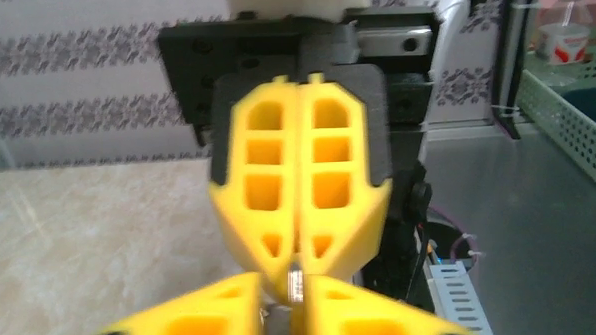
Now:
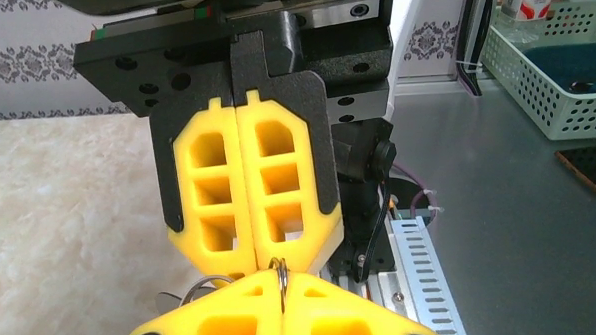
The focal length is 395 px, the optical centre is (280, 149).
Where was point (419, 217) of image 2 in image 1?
[459, 262]
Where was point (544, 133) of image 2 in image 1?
[590, 176]
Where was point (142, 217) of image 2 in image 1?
[181, 259]
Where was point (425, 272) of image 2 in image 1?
[468, 320]
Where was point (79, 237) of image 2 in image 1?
[122, 277]
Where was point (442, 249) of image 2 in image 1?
[485, 297]
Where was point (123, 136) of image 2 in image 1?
[166, 181]
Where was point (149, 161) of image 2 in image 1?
[190, 205]
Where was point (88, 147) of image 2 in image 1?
[133, 192]
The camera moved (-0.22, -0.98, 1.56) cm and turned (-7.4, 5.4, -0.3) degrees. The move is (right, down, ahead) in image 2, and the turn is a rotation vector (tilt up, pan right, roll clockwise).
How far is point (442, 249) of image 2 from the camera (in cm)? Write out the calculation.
Match in image 1: (485, 297)
Lens distortion: small
Corrected for the turn = (485, 297) rotated by (7.4, -5.4, 0.3) degrees = (433, 237)
Shift in y = 237 - 249 = -12 px
Pixels from centre = 237 - 149 = 88 px
Depth = (focal length × move down - pixels from centre × move ahead) / shift = (395 × (-0.98) - 88 × 1.56) / (-12) = (-387.1 - 137.28) / (-12) = -524.38 / (-12) = 43.7 cm
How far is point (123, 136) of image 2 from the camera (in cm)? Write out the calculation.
Match in image 1: (166, 181)
Lens distortion: small
Corrected for the turn = (166, 181) rotated by (7.4, -5.4, 0.3) degrees = (125, 129)
Shift in y = 129 - 136 = -7 px, too small to triangulate
Depth ≈ 64.2 cm
